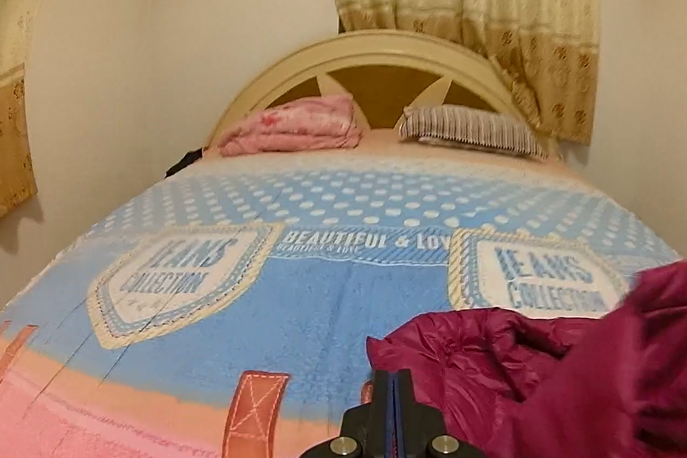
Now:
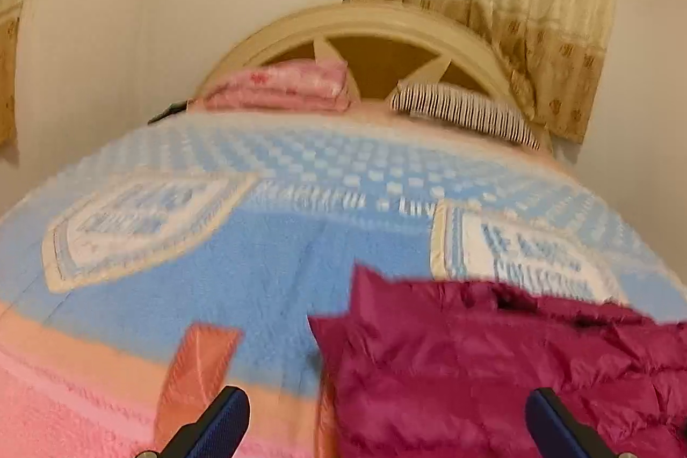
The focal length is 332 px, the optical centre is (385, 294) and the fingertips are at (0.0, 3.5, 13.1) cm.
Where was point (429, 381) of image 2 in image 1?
[458, 415]
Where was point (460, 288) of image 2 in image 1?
[475, 318]
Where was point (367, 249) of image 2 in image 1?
[391, 288]
